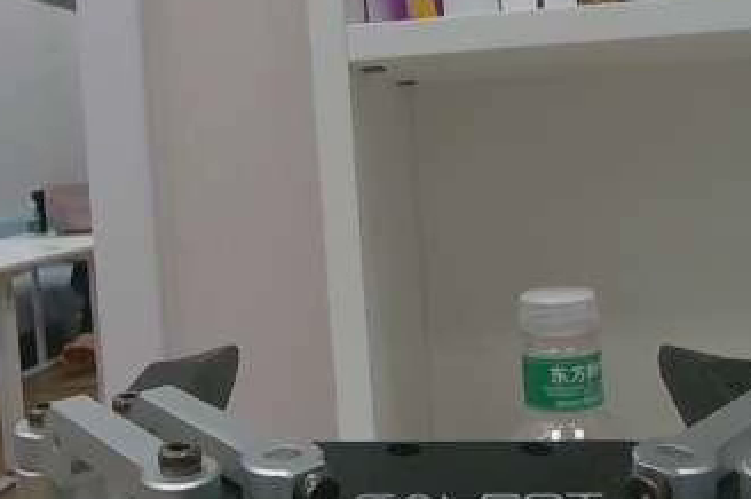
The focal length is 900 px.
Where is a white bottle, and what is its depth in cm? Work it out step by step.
Location: (555, 317)
Opposite edges: (523, 365), (601, 365)
Size in the image = 601 - 523 = 78 px
True size ≈ 3.9 cm
Depth = focal length * true size / size in the image = 900 * 3.9 / 78 = 45.0 cm
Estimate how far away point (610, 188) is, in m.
0.658
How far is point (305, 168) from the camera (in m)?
0.697
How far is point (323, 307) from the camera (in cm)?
69.7
